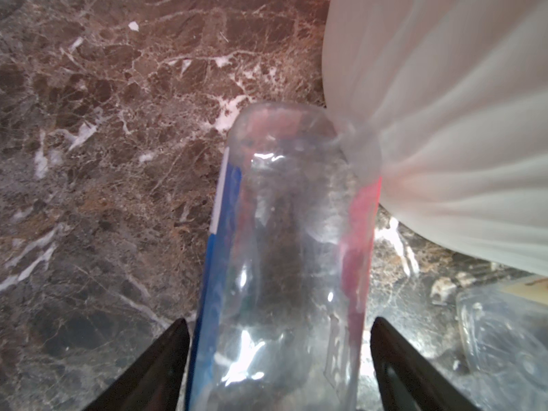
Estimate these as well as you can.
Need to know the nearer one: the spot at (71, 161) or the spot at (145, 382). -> The spot at (145, 382)
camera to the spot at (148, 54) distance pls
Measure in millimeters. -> 145 millimeters
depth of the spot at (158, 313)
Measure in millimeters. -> 136 millimeters
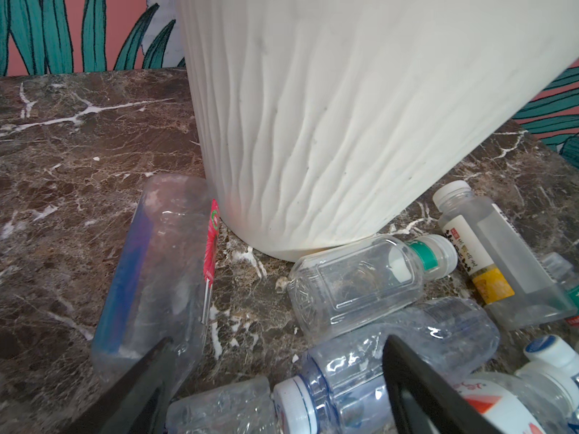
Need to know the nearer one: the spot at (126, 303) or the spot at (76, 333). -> The spot at (126, 303)
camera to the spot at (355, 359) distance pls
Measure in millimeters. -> 170 millimeters
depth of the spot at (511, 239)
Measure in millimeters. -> 252 millimeters
